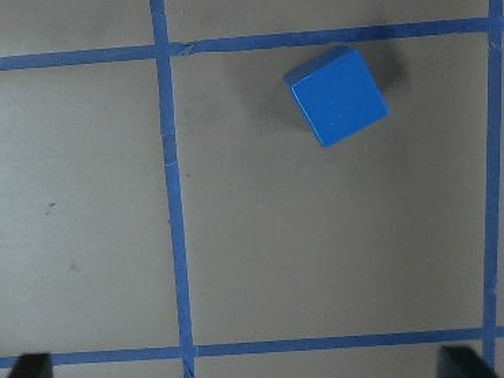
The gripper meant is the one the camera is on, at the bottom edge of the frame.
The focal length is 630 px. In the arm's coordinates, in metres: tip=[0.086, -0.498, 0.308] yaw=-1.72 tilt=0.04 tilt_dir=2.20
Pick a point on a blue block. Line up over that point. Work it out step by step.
Blue block: pixel (334, 91)
Where the gripper would land: (222, 155)
Gap right in the image ≈ 0.073 m
Gap up in the image ≈ 0.049 m
Image right, in the arm's axes = (cos(yaw), sin(yaw)) = (cos(-1.72), sin(-1.72)) = (-0.149, -0.989)
Image up, in the arm's axes = (-sin(yaw), cos(yaw)) = (0.989, -0.149)
Move = gap right * image right + gap up * image up = 0.073 * (-0.149, -0.989) + 0.049 * (0.989, -0.149) = (0.038, -0.079) m
Target = tip + move = (0.086, -0.498) + (0.038, -0.079) = (0.124, -0.577) m
Distance to move = sqrt(0.038^2 + (-0.079)^2) = 0.088 m
Already lined up (within 0.02 m)? 0.088 >= 0.02, so no
